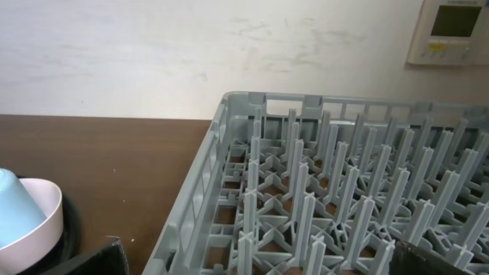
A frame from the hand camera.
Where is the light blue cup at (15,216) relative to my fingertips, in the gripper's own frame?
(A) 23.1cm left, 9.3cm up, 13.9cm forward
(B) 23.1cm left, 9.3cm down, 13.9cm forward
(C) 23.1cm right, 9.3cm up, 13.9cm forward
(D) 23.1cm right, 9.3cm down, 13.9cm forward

(B)

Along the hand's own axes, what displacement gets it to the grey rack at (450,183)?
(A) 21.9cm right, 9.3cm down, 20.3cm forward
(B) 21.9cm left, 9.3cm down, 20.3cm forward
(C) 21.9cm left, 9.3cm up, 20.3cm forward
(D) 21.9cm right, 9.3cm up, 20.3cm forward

(A)

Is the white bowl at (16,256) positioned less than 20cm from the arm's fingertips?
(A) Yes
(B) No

(B)

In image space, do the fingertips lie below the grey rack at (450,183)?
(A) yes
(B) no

(A)

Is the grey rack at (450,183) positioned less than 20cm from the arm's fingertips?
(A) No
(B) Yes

(A)

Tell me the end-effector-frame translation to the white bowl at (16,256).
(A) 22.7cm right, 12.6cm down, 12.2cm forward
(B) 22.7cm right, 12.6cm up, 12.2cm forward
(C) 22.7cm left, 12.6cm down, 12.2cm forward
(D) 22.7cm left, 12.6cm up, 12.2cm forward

(C)

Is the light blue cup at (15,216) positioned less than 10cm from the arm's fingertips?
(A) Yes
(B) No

(B)

